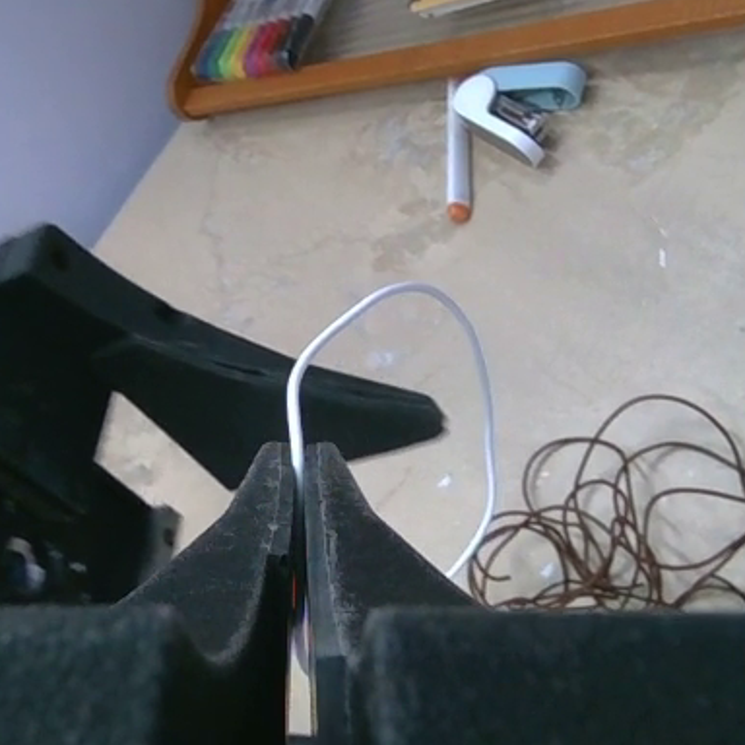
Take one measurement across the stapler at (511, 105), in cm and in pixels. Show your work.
Real size ≈ 5.1 cm
Edge pixels: (488, 141), (539, 63)
Size in pixels = sqrt((539 - 488)^2 + (141 - 63)^2) = 93 px
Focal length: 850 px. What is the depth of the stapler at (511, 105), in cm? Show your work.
Depth = focal length * real size / size in pixels = 850 * 5.1 / 93 = 46.6 cm
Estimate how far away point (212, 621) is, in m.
0.073
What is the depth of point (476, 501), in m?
0.418
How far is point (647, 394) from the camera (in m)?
0.383
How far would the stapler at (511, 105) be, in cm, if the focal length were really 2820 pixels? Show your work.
Depth = focal length * real size / size in pixels = 2820 * 5.1 / 93 = 154.6 cm
